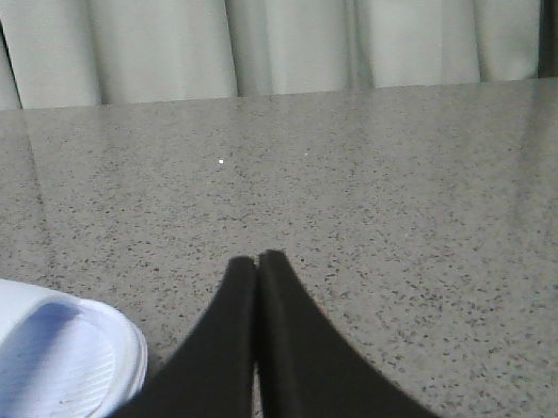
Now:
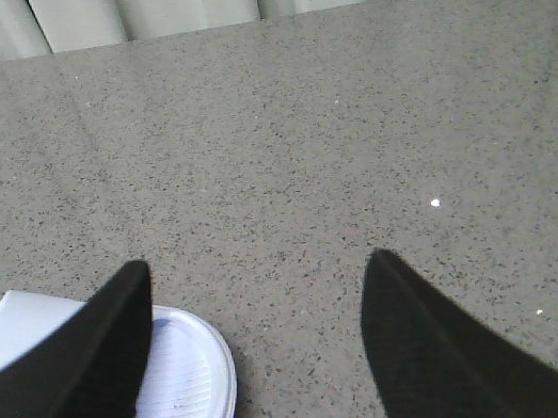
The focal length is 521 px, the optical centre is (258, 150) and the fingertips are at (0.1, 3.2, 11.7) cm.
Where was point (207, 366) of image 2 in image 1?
[112, 362]
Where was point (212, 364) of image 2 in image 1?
[119, 357]
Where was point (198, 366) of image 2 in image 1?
[103, 363]
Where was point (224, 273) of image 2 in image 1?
[157, 286]
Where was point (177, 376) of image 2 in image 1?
[72, 373]
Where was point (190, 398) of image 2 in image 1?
[82, 393]
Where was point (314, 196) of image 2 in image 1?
[273, 224]
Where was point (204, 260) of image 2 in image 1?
[136, 274]
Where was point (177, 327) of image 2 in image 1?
[87, 319]
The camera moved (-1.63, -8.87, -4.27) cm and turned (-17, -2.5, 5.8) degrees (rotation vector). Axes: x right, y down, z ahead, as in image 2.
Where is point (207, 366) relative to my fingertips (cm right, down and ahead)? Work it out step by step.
Same point in image 1: (112, 362)
Lens distortion: small
Corrected for the turn = (112, 362) rotated by (17, 2.5, -5.8) degrees = (159, 207)
Disparity in y = 207 - 366 = -159 px
Pixels from centre = 207 - 150 = 57 px
Depth = (focal length · move down - pixels from centre · move ahead) / disparity = (521 · (-8.87) - 57 · (-4.27)) / (-159) = (-4621.27 - (-243.39)) / (-159) = -4377.88 / (-159) = 27.5 cm
Right of the camera = (x - centre x) · depth / focal length = (207 - 258) · 27.5 / 521 = -2.7 cm
Down from the camera = (y - centre y) · depth / focal length = (366 - 150) · 27.5 / 521 = 11.4 cm
From the fingertips = (right, down, depth) - fingertips = (-2.7, 11.4, 27.5) - (0.1, 3.2, 11.7) = (-2.8, 8.2, 15.8) cm
If I closed now, would that point be between the fingertips? no
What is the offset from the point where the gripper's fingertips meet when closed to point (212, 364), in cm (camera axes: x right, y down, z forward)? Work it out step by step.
Same point in image 1: (119, 357)
Lens distortion: small
Corrected for the turn = (119, 357) rotated by (17, 2.5, -5.8) degrees = (164, 202)
Disparity in y = 202 - 364 = -162 px
Pixels from centre = 202 - 150 = 52 px
Depth = (focal length · move down - pixels from centre · move ahead) / disparity = (521 · (-8.87) - 52 · (-4.27)) / (-162) = (-4621.27 - (-222.04)) / (-162) = -4399.23 / (-162) = 27.2 cm
Right of the camera = (x - centre x) · depth / focal length = (212 - 258) · 27.2 / 521 = -2.4 cm
Down from the camera = (y - centre y) · depth / focal length = (364 - 150) · 27.2 / 521 = 11.2 cm
From the fingertips = (right, down, depth) - fingertips = (-2.4, 11.2, 27.2) - (0.1, 3.2, 11.7) = (-2.5, 8.0, 15.5) cm
If I closed now, would that point be between the fingertips? no
